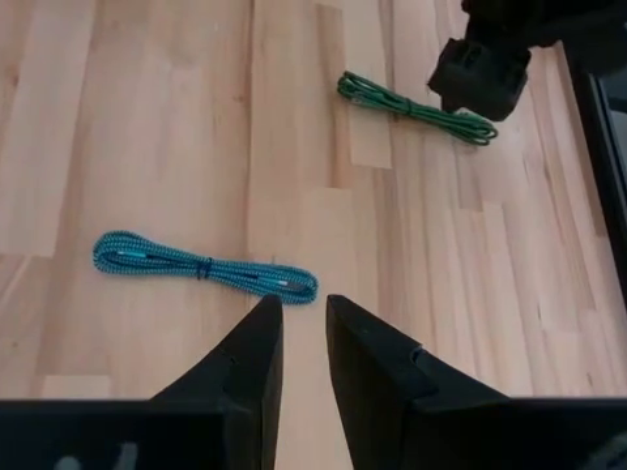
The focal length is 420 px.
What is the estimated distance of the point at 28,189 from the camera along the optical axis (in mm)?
280

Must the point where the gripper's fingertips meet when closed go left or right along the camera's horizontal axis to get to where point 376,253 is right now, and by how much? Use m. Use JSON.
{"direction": "right", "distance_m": 0.054}

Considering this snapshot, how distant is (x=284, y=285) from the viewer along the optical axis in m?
0.321

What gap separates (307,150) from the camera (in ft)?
1.222

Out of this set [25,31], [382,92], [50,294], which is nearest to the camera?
[50,294]

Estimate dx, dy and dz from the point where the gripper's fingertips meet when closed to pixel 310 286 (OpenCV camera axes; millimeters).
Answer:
(-2, 21, 219)

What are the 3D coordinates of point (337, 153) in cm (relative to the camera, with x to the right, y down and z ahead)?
(2.1, -7.3, 38.3)

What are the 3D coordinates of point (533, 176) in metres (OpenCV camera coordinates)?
(0.226, -0.060, 0.462)

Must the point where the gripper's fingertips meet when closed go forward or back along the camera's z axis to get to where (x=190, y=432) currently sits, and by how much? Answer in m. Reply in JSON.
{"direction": "back", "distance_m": 0.076}

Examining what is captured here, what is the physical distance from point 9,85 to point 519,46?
0.364 meters

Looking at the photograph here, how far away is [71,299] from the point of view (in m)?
0.271

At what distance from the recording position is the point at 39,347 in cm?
25.6

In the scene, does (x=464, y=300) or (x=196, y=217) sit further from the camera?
(x=464, y=300)

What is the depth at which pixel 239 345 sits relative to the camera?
7.3 centimetres

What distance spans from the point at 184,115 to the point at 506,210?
31.7 cm

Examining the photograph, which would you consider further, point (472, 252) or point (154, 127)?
point (472, 252)

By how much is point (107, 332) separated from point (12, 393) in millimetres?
66

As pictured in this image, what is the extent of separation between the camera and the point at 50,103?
30.3 centimetres

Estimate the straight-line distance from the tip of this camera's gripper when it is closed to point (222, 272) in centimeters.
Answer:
20.8

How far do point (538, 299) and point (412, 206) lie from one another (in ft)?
0.493

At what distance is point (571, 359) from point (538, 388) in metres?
0.049

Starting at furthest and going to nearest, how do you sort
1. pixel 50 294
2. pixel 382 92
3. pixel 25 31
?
1. pixel 382 92
2. pixel 25 31
3. pixel 50 294

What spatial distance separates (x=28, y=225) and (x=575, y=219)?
0.505m

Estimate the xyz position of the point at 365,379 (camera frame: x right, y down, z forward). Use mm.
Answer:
(9, 26, 77)

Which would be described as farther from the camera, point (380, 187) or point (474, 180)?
point (474, 180)

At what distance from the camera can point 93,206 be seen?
294mm

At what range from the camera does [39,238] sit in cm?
27.4
